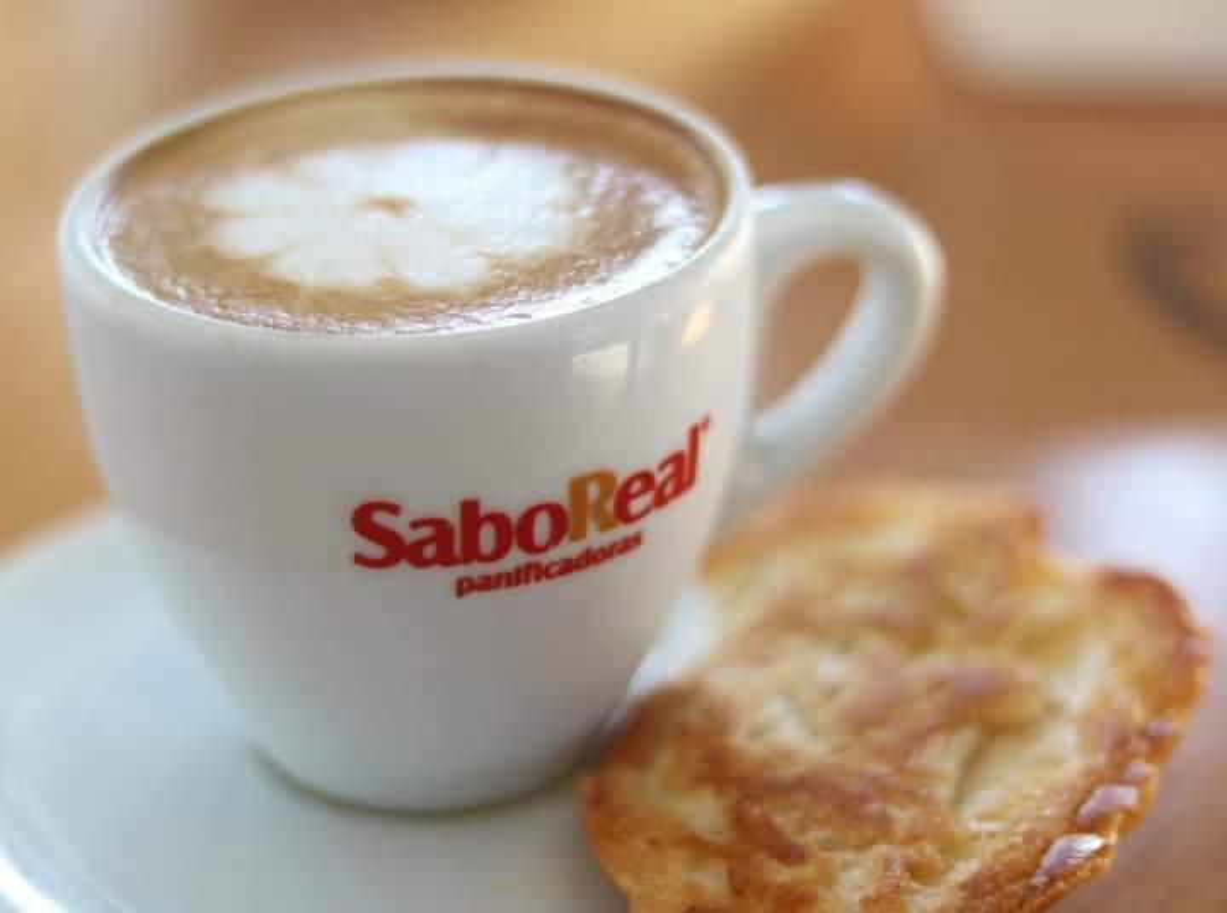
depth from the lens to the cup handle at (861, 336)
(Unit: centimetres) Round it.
It's about 33 centimetres away.
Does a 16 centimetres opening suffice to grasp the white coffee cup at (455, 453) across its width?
yes
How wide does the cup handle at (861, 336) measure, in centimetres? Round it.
About 2 centimetres.
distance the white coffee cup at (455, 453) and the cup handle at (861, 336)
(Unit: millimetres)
Best guess: 78 millimetres.
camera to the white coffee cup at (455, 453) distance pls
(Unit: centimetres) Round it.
Roughly 27 centimetres.
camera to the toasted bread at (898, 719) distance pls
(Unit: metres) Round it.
Around 0.30 metres.
